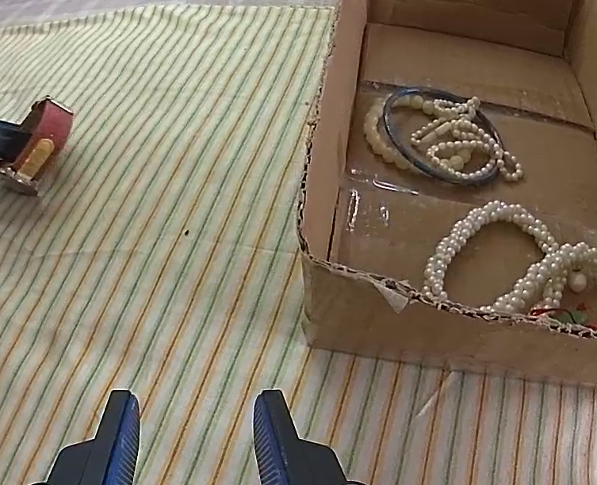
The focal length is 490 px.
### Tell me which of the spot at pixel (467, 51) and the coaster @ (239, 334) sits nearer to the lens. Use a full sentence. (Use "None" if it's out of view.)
None

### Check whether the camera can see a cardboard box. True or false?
true

